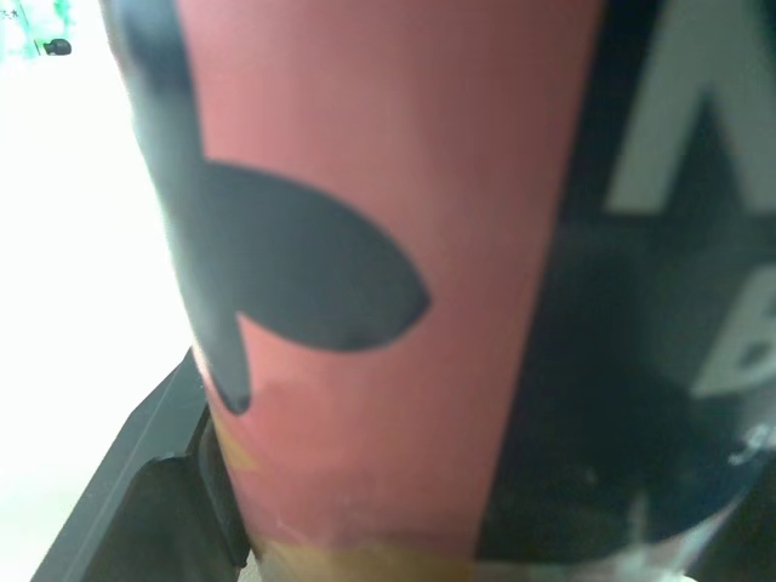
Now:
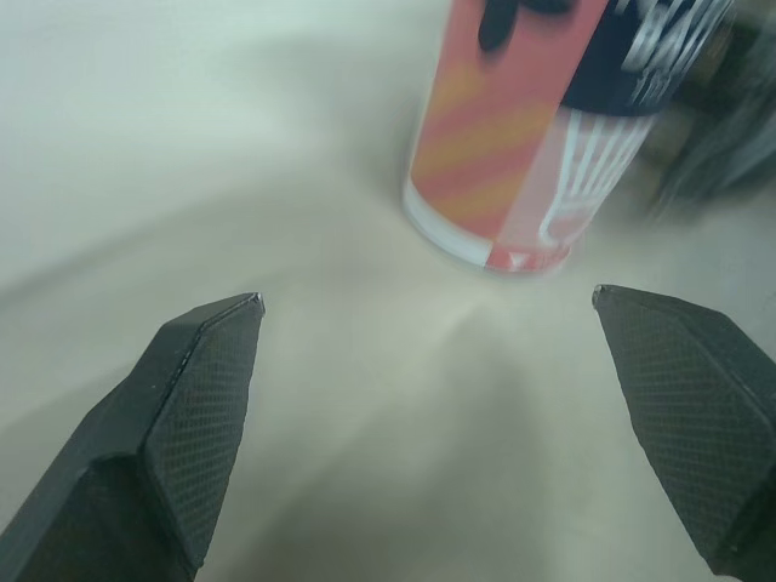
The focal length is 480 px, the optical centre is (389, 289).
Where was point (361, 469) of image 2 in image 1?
out of view
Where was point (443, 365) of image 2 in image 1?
out of view
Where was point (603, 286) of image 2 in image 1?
out of view
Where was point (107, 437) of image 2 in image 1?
on the gripper
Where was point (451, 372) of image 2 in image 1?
out of view
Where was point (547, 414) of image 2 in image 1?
out of view
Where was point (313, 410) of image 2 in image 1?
out of view
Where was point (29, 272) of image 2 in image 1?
out of view
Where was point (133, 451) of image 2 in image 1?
on the gripper
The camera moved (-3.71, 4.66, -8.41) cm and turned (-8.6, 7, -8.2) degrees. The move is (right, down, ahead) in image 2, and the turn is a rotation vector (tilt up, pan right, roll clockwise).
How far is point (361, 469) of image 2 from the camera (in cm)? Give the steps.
Match in image 1: out of view, so can't triangulate
Depth ≈ 9.7 cm
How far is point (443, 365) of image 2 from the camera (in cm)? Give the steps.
Match in image 1: out of view, so can't triangulate
Depth ≈ 12.2 cm
